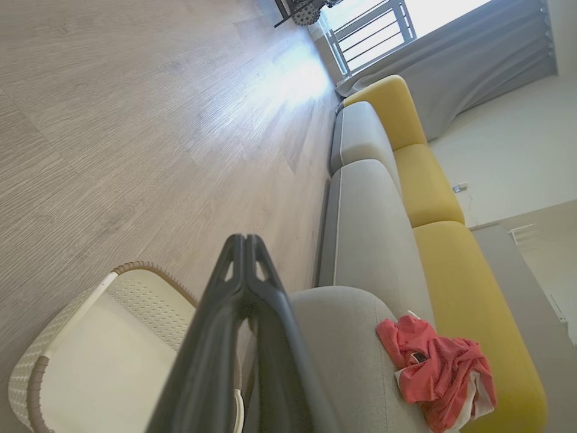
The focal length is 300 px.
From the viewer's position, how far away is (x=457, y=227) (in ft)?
6.399

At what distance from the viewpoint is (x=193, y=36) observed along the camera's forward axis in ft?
3.301

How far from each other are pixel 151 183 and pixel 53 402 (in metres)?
0.439

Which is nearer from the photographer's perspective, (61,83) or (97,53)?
(61,83)

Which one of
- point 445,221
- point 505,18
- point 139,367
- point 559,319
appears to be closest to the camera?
point 139,367

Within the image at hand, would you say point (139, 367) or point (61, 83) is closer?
point (139, 367)

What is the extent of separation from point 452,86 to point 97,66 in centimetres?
367.4

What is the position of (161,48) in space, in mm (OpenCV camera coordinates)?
(-381, -506, 822)

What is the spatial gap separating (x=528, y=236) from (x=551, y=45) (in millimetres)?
2260

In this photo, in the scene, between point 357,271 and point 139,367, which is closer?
point 139,367

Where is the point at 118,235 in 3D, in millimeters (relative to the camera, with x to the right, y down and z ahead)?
(-327, 37, 529)

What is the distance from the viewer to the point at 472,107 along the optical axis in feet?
11.780

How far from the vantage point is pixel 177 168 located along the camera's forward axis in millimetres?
731

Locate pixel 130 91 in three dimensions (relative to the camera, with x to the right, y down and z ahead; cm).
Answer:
(-38.4, -30.7, 66.3)

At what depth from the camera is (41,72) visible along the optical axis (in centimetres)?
47.8

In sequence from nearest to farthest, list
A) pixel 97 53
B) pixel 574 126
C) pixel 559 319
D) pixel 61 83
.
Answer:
1. pixel 61 83
2. pixel 97 53
3. pixel 559 319
4. pixel 574 126

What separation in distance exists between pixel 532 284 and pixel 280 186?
155.9 cm

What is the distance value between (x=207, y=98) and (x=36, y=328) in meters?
0.819

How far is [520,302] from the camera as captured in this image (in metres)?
1.721

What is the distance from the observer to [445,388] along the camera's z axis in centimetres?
57.7

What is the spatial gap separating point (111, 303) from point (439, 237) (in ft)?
6.241

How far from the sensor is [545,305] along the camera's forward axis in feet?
5.432

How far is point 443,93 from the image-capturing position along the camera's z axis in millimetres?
3370
